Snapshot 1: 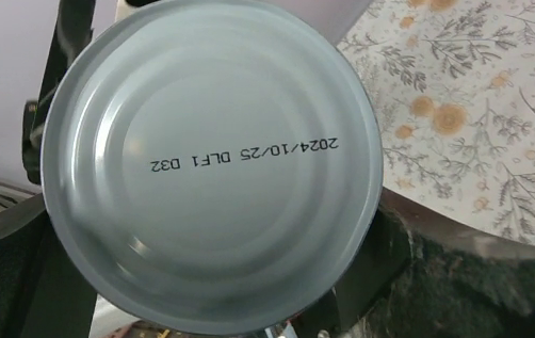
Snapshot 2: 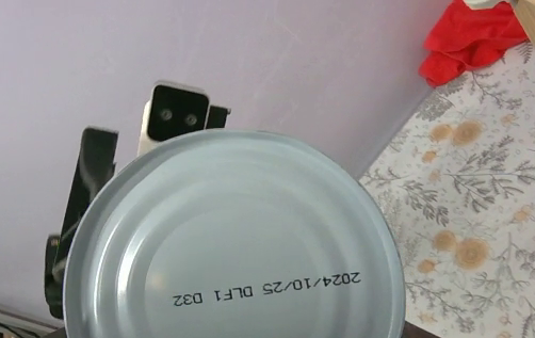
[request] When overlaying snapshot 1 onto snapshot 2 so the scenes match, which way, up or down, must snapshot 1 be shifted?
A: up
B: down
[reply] B
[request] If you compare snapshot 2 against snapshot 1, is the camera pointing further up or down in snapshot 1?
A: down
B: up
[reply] A
